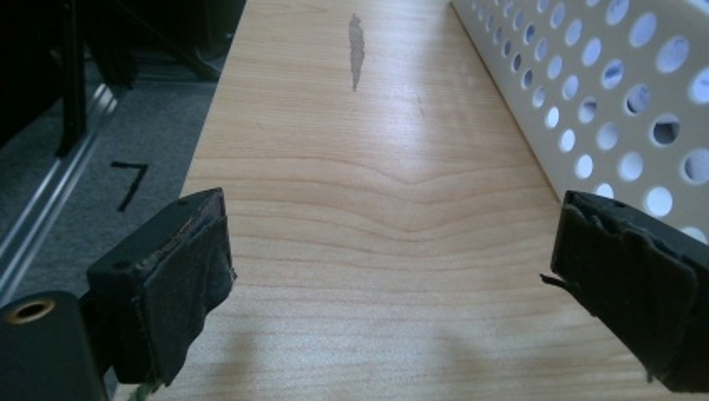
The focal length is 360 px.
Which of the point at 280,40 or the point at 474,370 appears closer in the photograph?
the point at 474,370

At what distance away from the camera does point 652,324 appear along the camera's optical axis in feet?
0.22

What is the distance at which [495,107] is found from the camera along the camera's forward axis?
19.8 cm

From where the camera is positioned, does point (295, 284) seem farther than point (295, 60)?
No

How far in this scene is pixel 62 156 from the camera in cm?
98.9

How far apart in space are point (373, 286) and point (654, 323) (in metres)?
0.07

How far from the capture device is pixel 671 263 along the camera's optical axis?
0.208 ft

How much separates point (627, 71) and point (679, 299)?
88 millimetres

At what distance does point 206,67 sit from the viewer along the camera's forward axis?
4.153ft

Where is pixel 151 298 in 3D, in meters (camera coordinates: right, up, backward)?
(-0.034, -0.017, -0.061)

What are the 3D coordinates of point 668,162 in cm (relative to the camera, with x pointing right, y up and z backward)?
(9.2, 1.1, -10.5)

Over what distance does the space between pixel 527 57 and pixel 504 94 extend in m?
0.03

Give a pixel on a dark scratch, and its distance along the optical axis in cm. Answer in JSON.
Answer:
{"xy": [357, 50], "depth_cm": 22.1}

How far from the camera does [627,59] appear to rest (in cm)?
11.7

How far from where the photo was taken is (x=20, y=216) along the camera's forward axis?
86.3cm

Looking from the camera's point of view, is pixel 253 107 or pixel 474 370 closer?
pixel 474 370

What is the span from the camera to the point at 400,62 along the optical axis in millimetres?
218
